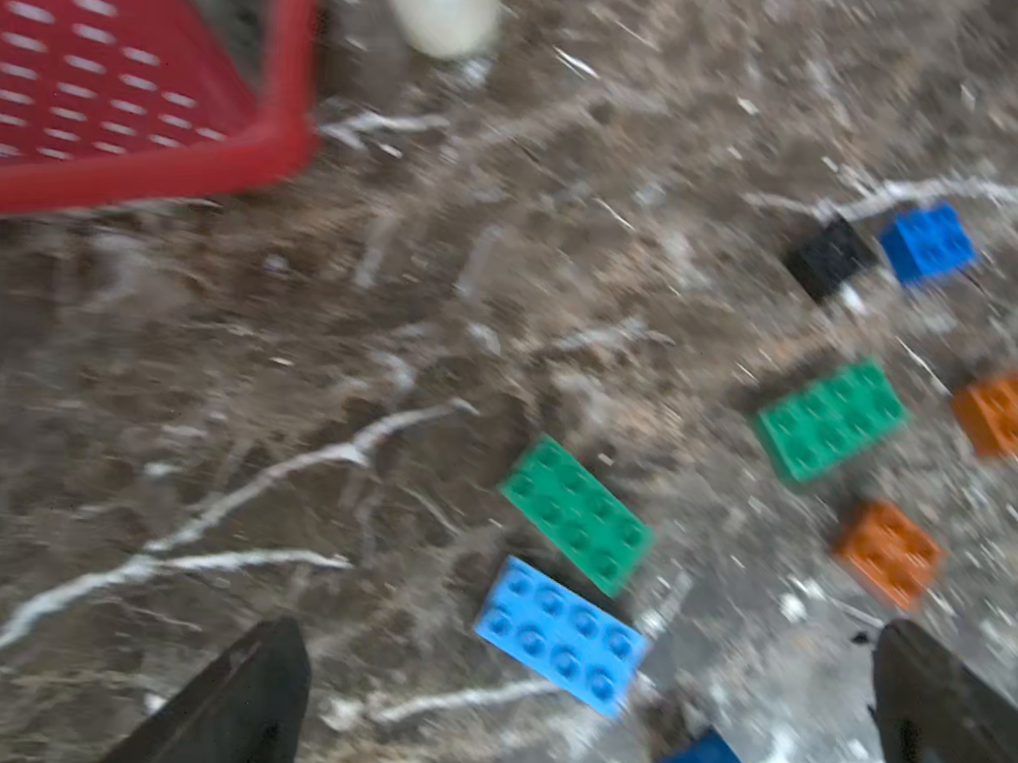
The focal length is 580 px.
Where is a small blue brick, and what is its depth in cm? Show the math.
Position in the image: (552, 631)
Endpoints: (490, 592), (630, 679)
Size in pixels = √((630 − 490)² + (679 − 592)²) = 165 px
Real size ≈ 6.6 cm
Depth = focal length × real size / size in pixels = 580 × 6.6 / 165 = 23.2 cm
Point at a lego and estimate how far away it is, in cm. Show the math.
Position in the image: (558, 494)
Endpoints: (521, 460), (633, 567)
Size in pixels = √((633 − 521)² + (567 − 460)²) = 155 px
Real size ≈ 6.5 cm
Depth = focal length × real size / size in pixels = 580 × 6.5 / 155 = 24.3 cm
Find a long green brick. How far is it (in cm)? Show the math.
Position in the image: (846, 411)
Endpoints: (769, 453), (891, 390)
Size in pixels = √((891 − 769)² + (453 − 390)²) = 137 px
Real size ≈ 6.6 cm
Depth = focal length × real size / size in pixels = 580 × 6.6 / 137 = 27.9 cm
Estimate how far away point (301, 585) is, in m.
0.261
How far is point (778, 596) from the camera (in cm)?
26.9
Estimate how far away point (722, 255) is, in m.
0.316
